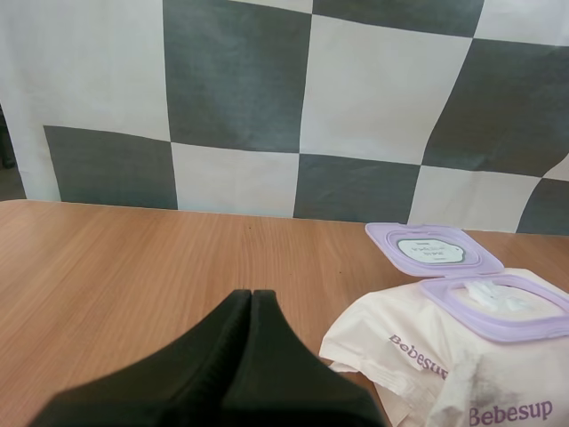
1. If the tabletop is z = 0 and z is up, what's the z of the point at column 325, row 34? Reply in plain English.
It's 215 mm up.
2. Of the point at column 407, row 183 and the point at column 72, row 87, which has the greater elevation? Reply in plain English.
The point at column 72, row 87 is higher.
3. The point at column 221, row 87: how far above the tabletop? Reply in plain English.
Its height is 154 mm.
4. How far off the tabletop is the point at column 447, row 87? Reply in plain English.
It's 177 mm up.
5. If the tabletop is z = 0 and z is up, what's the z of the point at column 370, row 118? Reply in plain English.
Its height is 133 mm.
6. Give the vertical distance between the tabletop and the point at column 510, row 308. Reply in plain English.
It's 76 mm up.
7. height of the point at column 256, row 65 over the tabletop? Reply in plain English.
Its height is 180 mm.
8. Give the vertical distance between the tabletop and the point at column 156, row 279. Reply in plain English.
It's 0 mm up.
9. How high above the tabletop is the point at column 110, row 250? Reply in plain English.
Its height is 0 mm.
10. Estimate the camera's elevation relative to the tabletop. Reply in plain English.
The camera is at 230 mm.
